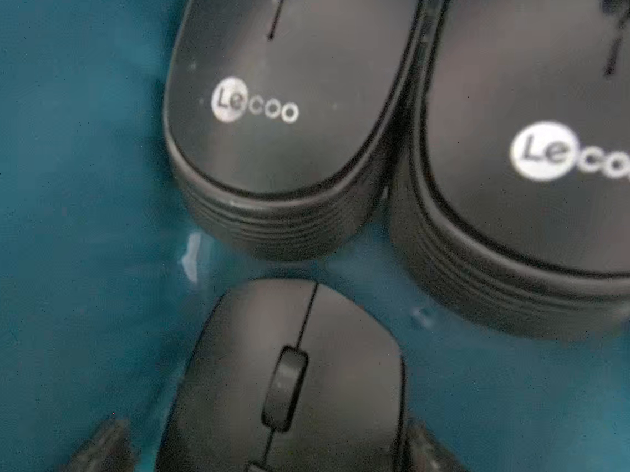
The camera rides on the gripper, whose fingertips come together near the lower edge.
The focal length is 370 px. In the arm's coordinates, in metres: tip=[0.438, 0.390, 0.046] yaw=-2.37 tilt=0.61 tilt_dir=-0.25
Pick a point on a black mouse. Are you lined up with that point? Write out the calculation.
Black mouse: at (280, 424)
Where the gripper would land if it went straight down: (264, 445)
Gap right in the picture: about 0.006 m
Gap up in the picture: about 0.009 m
Picture right, in the arm's axes = (cos(yaw), sin(yaw)) = (cos(-2.37), sin(-2.37)) = (-0.717, -0.697)
Picture up, in the arm's axes = (-sin(yaw), cos(yaw)) = (0.697, -0.717)
Move = gap right * picture right + gap up * picture up = 0.006 * (-0.717, -0.697) + 0.009 * (0.697, -0.717) = (0.002, -0.011) m
Goal = tip + move = (0.438, 0.390) + (0.002, -0.011) = (0.440, 0.379) m
Length of the move = sqrt(0.002^2 + (-0.011)^2) = 0.011 m
Lined up (within 0.02 m)? 0.011 < 0.02, so yes
